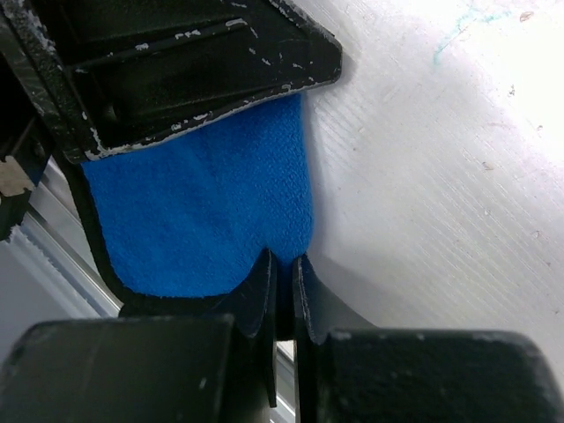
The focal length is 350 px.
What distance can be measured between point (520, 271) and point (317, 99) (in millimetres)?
96

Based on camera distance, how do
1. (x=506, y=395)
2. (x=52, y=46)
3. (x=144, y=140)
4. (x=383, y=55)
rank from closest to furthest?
(x=506, y=395)
(x=52, y=46)
(x=144, y=140)
(x=383, y=55)

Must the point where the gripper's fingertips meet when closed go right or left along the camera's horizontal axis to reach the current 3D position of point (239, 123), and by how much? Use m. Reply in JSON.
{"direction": "left", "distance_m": 0.018}

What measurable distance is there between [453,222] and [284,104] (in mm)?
76

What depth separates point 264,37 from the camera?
3.96 inches

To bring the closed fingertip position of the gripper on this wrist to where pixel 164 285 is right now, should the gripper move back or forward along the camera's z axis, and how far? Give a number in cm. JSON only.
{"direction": "forward", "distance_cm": 2.1}

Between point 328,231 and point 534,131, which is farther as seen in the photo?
point 328,231

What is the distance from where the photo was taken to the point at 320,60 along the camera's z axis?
111 mm

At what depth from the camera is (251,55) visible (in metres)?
0.102

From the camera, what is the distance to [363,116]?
0.126 meters

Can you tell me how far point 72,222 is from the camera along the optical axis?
20.8 cm

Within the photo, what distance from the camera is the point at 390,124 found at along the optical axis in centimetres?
12.3

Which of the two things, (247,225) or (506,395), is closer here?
(506,395)

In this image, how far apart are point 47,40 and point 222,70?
1.70 inches

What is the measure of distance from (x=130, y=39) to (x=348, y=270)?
0.369 feet

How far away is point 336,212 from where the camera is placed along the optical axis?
14.2 cm

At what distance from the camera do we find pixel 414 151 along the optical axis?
0.403 ft

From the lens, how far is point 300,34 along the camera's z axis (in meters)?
0.104

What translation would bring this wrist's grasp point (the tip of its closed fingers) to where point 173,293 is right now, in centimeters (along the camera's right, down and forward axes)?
(-5.6, 2.0, 2.1)

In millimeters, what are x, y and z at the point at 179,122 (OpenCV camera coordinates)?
(-31, -27, 99)

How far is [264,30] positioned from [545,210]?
10.6cm

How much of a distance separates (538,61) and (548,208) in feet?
0.151

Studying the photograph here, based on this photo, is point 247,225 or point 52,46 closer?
point 52,46

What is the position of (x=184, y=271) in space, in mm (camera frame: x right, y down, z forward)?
(-50, 26, 165)

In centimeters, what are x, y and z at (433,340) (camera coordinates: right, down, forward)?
(1.4, 1.2, 3.3)

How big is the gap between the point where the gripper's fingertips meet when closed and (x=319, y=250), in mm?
15

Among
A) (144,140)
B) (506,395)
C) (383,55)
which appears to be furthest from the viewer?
(383,55)
